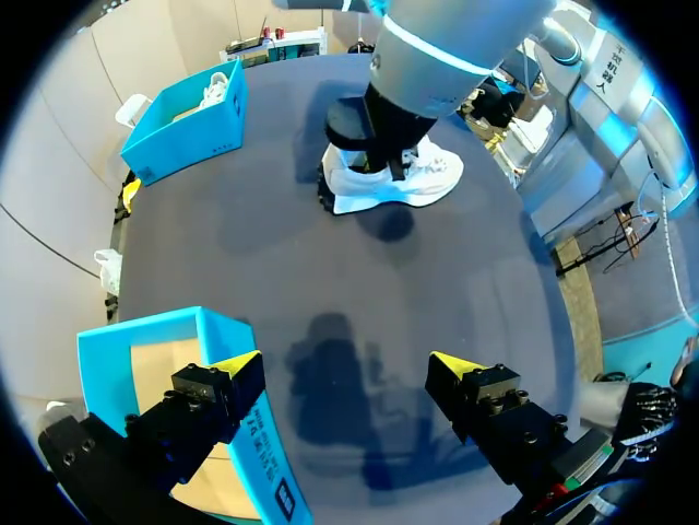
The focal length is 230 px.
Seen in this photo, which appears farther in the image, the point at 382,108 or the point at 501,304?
the point at 501,304

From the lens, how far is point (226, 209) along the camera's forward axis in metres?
0.392

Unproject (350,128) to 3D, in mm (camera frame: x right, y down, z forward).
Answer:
(3, -152, 220)

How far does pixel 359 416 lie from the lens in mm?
285

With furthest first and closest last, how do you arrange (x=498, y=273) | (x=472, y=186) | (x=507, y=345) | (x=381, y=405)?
(x=472, y=186) > (x=498, y=273) > (x=507, y=345) > (x=381, y=405)

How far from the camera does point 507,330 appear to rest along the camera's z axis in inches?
13.17

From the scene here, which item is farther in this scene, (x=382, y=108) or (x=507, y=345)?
(x=507, y=345)

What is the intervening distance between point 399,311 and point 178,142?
0.574 meters

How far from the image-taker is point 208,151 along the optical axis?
1.385 feet

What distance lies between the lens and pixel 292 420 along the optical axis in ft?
0.908

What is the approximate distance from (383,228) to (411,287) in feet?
0.365

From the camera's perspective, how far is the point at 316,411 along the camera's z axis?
284 millimetres

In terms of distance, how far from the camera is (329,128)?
223 mm

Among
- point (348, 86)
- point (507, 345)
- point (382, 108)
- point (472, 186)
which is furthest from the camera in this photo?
point (348, 86)

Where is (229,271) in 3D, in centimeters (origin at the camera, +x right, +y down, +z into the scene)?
(-19.5, 0.6, 35.0)

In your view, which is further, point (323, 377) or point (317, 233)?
point (317, 233)

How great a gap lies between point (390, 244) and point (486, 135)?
7.586 ft

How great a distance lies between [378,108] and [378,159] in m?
0.091

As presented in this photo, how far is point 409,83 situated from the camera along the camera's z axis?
0.467 ft

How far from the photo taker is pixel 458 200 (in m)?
0.423

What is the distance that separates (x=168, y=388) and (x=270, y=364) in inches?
8.16

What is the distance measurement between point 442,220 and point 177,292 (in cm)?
50.7

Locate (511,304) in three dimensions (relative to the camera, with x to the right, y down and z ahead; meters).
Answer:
(0.309, 0.069, 0.351)
